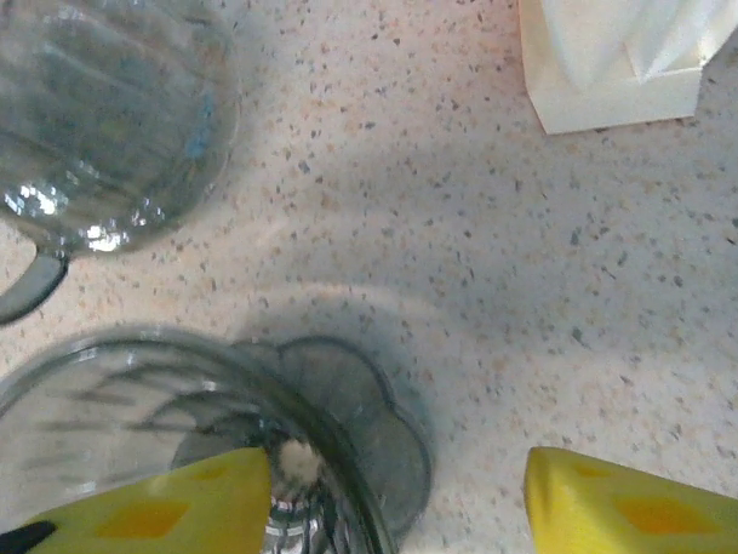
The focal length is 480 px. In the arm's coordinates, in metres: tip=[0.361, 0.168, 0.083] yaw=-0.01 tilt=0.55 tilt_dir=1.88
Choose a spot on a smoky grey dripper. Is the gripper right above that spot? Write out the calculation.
Smoky grey dripper: at (182, 424)
Spot straight below the gripper: (396, 472)
Offset right in the image ≈ -0.067 m
Offset up in the image ≈ 0.001 m
Image right, in the arm's axes = (cos(yaw), sin(yaw)) = (cos(-0.01), sin(-0.01)) = (1.000, -0.010)
Image up, in the arm's axes = (-sin(yaw), cos(yaw)) = (0.010, 1.000)
Move = offset right × image right + offset up × image up = -0.067 × (1.000, -0.010) + 0.001 × (0.010, 1.000) = (-0.067, 0.002) m
New position = tip + move = (0.361, 0.168) + (-0.067, 0.002) = (0.294, 0.170) m
Distance to move = √((-0.067)² + 0.002²) = 0.067 m
Lined up (within 0.02 m)? 0.067 ≥ 0.02, so no
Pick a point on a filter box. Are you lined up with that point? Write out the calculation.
Filter box: at (618, 61)
Spot straight below the gripper: (396, 472)
Offset right in the image ≈ 0.057 m
Offset up in the image ≈ 0.105 m
Image right, in the arm's axes = (cos(yaw), sin(yaw)) = (cos(-0.01), sin(-0.01)) = (1.000, -0.010)
Image up, in the arm's axes = (-sin(yaw), cos(yaw)) = (0.010, 1.000)
Move = offset right × image right + offset up × image up = 0.057 × (1.000, -0.010) + 0.105 × (0.010, 1.000) = (0.058, 0.104) m
New position = tip + move = (0.361, 0.168) + (0.058, 0.104) = (0.419, 0.272) m
Distance to move = √(0.058² + 0.104²) = 0.119 m
Lined up (within 0.02 m)? 0.119 ≥ 0.02, so no
